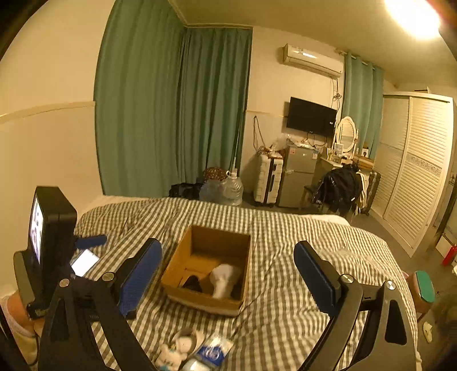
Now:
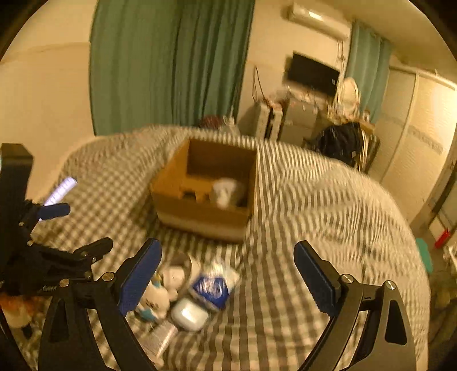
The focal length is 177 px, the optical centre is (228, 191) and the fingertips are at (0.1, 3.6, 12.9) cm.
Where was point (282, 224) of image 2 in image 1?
[270, 301]
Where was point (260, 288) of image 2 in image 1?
[246, 356]
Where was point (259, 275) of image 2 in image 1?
[247, 346]
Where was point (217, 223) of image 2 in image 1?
[216, 306]
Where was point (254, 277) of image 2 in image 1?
[243, 348]
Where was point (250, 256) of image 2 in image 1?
[243, 329]
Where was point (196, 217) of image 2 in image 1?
[199, 302]
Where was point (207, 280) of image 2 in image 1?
[208, 348]
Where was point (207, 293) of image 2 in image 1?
[208, 356]
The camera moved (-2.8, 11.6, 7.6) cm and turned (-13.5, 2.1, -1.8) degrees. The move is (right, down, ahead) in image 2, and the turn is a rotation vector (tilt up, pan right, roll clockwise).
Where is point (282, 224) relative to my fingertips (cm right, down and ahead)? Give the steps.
In image 1: (270, 301)
Lens distortion: too large to triangulate
Depth by eye ≈ 34.2 cm
Right of the camera ≈ 10.9 cm
Down from the camera ≈ 6.6 cm
Offset = (right, down, depth) - fingertips = (10.9, 6.6, 34.2) - (0.1, 3.6, 12.9) = (10.8, 3.0, 21.3) cm
If I closed now, would that point be between the fingertips? no
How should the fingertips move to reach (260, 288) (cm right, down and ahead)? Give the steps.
In image 1: (246, 356)
Lens distortion: large, but it mostly cancels out here
With the camera's turn undone = (246, 356) rotated by (13.5, -2.1, 1.8) degrees = (233, 291)
Shift in x = 233 - 260 = -27 px
Pixels from centre = 233 - 228 = 5 px
Depth = (focal length * move right - pixels from centre * move ahead) / shift = (177 * (-2.8) - 5 * 7.6) / (-27) = (-495.6 - 38) / (-27) = -533.6 / (-27) = 19.8 cm
Right of the camera ≈ 4.1 cm
Down from the camera ≈ 12.3 cm
Offset = (right, down, depth) - fingertips = (4.1, 12.3, 19.8) - (0.1, 3.6, 12.9) = (4.0, 8.7, 6.9) cm
If I closed now, would that point be between the fingertips? no
